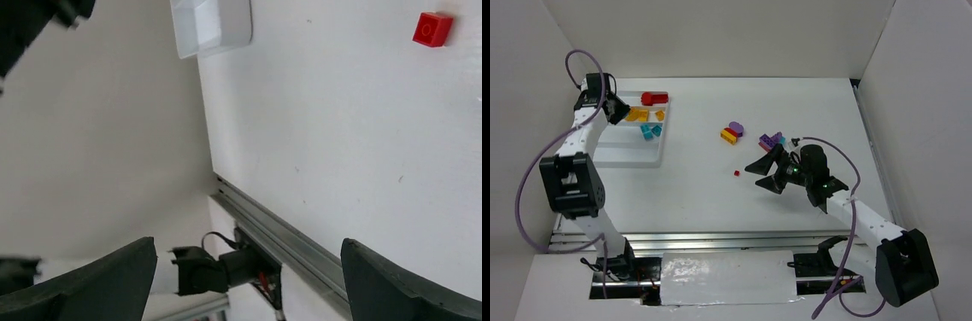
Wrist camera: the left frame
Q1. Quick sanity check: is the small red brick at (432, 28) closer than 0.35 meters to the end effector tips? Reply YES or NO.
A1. YES.

